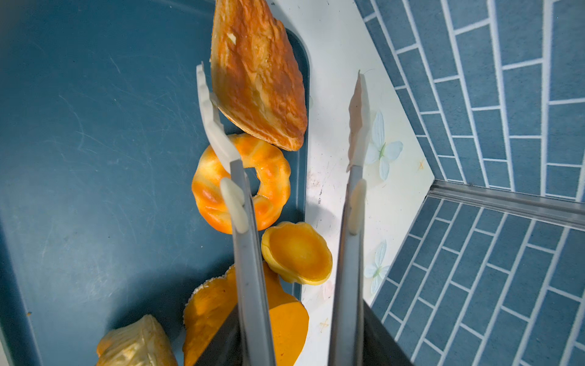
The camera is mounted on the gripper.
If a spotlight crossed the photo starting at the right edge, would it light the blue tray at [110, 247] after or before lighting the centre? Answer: after
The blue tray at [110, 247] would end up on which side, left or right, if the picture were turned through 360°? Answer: left
